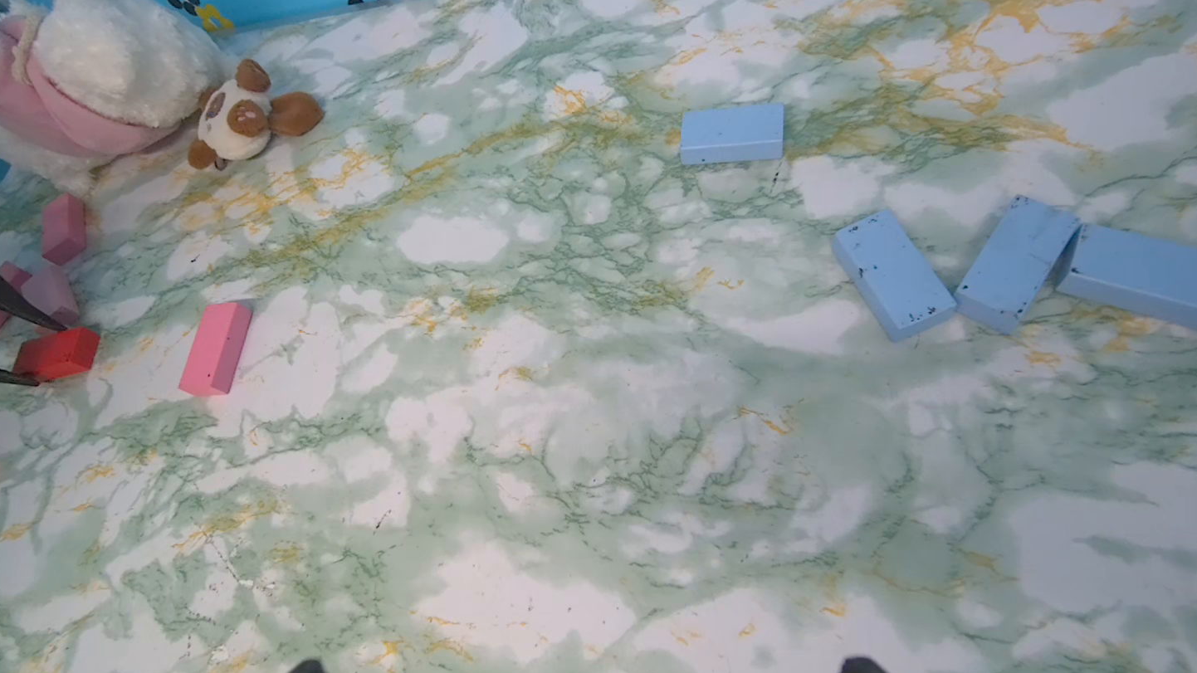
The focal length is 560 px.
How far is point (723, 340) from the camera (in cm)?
30.0
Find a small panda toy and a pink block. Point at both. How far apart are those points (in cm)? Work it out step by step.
Small panda toy: pixel (242, 116), depth ≈ 43.6 cm
Pink block: pixel (220, 337), depth ≈ 37.9 cm
Difference in the image plane ≈ 16.6 cm
Depth difference = 43.6 - 37.9 = 5.7 cm
Distance = √(difference in the image plane² + depth difference²) = √(16.6² + 5.7²) = 17.6 cm
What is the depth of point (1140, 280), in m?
0.248
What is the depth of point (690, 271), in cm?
32.1
